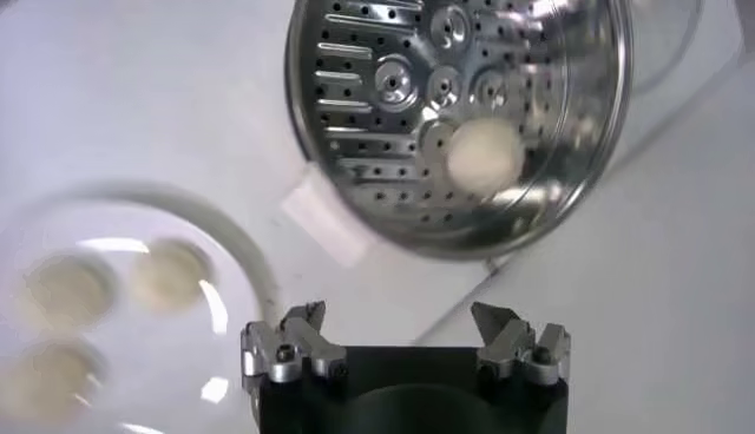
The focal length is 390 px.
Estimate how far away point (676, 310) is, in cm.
72.4
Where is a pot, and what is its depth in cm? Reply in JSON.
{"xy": [355, 70], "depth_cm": 34.1}
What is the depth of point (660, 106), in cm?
63.8
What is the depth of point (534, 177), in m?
0.401
